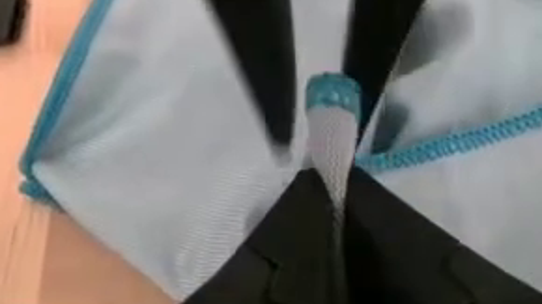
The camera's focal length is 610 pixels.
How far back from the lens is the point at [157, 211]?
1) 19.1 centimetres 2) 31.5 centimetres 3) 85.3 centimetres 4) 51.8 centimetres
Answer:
1
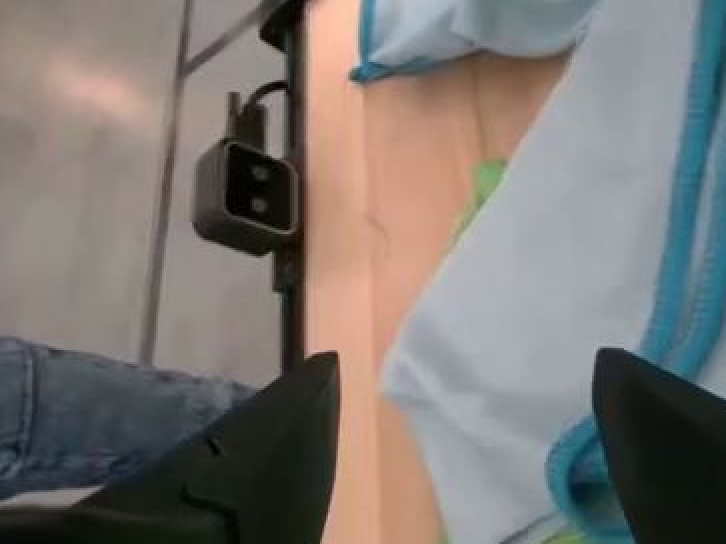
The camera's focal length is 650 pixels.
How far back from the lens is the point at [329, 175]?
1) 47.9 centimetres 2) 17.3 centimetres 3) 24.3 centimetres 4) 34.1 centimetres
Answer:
4
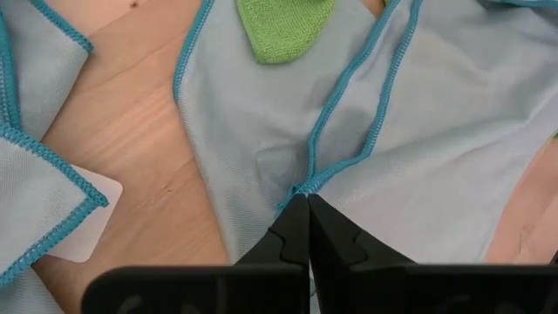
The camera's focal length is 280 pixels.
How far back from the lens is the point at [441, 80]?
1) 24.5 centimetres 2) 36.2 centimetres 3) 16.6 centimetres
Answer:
1
